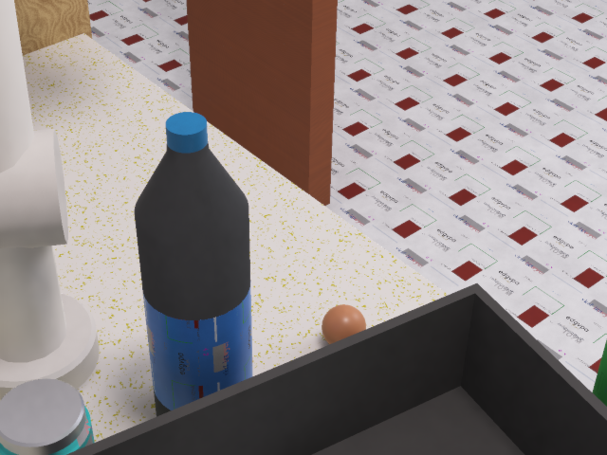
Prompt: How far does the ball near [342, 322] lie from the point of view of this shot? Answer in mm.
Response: about 1015 mm

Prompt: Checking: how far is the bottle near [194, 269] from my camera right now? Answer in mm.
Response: about 816 mm

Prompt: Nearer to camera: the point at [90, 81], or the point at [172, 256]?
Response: the point at [172, 256]

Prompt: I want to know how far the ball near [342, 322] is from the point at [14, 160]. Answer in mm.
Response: about 340 mm

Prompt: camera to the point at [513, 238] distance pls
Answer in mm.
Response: about 2487 mm

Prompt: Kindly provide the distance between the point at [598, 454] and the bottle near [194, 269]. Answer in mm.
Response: about 346 mm

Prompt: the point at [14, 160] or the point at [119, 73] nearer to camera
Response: the point at [14, 160]

